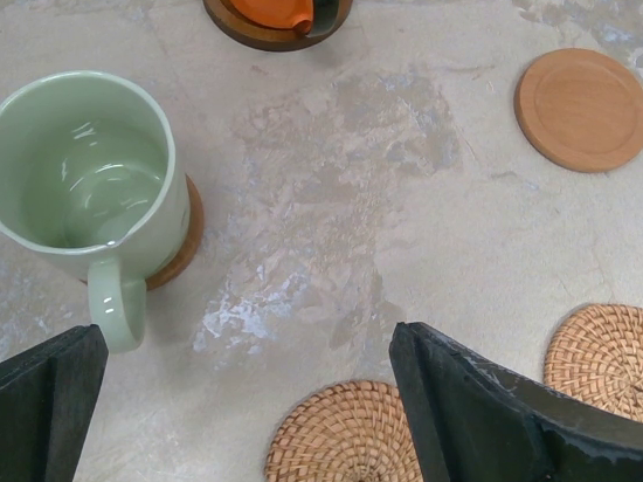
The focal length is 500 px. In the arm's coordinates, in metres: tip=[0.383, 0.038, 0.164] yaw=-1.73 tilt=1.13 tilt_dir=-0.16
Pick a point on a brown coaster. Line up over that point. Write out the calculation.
Brown coaster: at (624, 363)
Spot straight below the gripper: (261, 371)
Gap right in the image ≈ 0.213 m
Gap up in the image ≈ 0.005 m
Image right, in the arm's axes = (cos(yaw), sin(yaw)) = (cos(-1.73), sin(-1.73)) = (-0.159, -0.987)
Image up, in the arm's axes = (-sin(yaw), cos(yaw)) = (0.987, -0.159)
Move = gap right × image right + gap up × image up = 0.213 × (-0.159, -0.987) + 0.005 × (0.987, -0.159) = (-0.029, -0.211) m
Goal = tip + move = (0.383, 0.038) + (-0.029, -0.211) = (0.354, -0.173) m
Distance to move = √((-0.029)² + (-0.211)²) = 0.213 m
Lined up before the move (within 0.02 m)? 0.213 ≥ 0.02, so no
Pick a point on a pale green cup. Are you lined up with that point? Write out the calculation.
Pale green cup: at (77, 171)
Spot straight below the gripper: (261, 371)
Gap right in the image ≈ -0.103 m
Gap up in the image ≈ 0.107 m
Image right, in the arm's axes = (cos(yaw), sin(yaw)) = (cos(-1.73), sin(-1.73)) = (-0.159, -0.987)
Image up, in the arm's axes = (-sin(yaw), cos(yaw)) = (0.987, -0.159)
Move = gap right × image right + gap up × image up = -0.103 × (-0.159, -0.987) + 0.107 × (0.987, -0.159) = (0.122, 0.085) m
Goal = tip + move = (0.383, 0.038) + (0.122, 0.085) = (0.505, 0.123) m
Distance to move = √(0.122² + 0.085²) = 0.149 m
Lined up (within 0.02 m)? 0.149 ≥ 0.02, so no
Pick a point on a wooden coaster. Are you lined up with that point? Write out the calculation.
Wooden coaster: at (580, 101)
Spot straight below the gripper: (261, 371)
Gap right in the image ≈ 0.213 m
Gap up in the image ≈ 0.176 m
Image right, in the arm's axes = (cos(yaw), sin(yaw)) = (cos(-1.73), sin(-1.73)) = (-0.159, -0.987)
Image up, in the arm's axes = (-sin(yaw), cos(yaw)) = (0.987, -0.159)
Move = gap right × image right + gap up × image up = 0.213 × (-0.159, -0.987) + 0.176 × (0.987, -0.159) = (0.140, -0.238) m
Goal = tip + move = (0.383, 0.038) + (0.140, -0.238) = (0.523, -0.200) m
Distance to move = √(0.140² + (-0.238)²) = 0.276 m
Lined up (within 0.02 m)? 0.276 ≥ 0.02, so no
